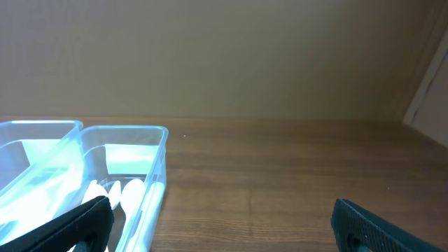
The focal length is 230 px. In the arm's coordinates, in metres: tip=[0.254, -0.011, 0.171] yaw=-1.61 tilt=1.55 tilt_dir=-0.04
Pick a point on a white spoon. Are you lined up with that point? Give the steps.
White spoon: pixel (133, 192)
Spot straight below the gripper: below the picture
Gap right in the picture ~ -0.132 m
Gap up in the picture ~ 0.196 m
Picture right, in the arm's axes = (cos(yaw), sin(yaw)) = (cos(-1.61), sin(-1.61)) = (-0.039, -0.999)
Picture up, in the arm's axes = (-sin(yaw), cos(yaw)) = (0.999, -0.039)
Move = gap right * picture right + gap up * picture up = -0.132 * (-0.039, -0.999) + 0.196 * (0.999, -0.039) = (0.201, 0.124) m
Goal = tip + move = (0.254, -0.011) + (0.201, 0.124) = (0.455, 0.113) m
Length of the move = sqrt(0.201**2 + 0.124**2) = 0.236 m
Lined up (within 0.02 m)? 0.236 >= 0.02, so no
